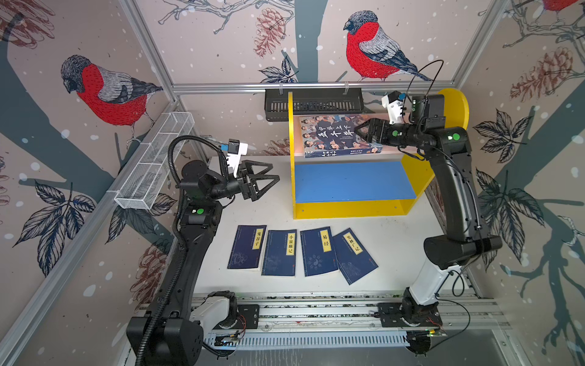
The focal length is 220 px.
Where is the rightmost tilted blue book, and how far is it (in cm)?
(352, 258), 85.8 cm
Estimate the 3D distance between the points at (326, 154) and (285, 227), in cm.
45.0
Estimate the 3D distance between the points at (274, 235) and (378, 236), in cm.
43.5
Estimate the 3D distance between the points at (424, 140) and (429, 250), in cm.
26.1
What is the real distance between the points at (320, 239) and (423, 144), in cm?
57.2
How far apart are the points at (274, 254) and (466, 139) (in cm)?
72.0
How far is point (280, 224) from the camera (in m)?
0.969
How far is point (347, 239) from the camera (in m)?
0.907
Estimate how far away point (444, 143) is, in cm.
46.3
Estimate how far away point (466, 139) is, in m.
0.471
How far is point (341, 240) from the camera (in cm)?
90.8
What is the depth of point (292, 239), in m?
0.905
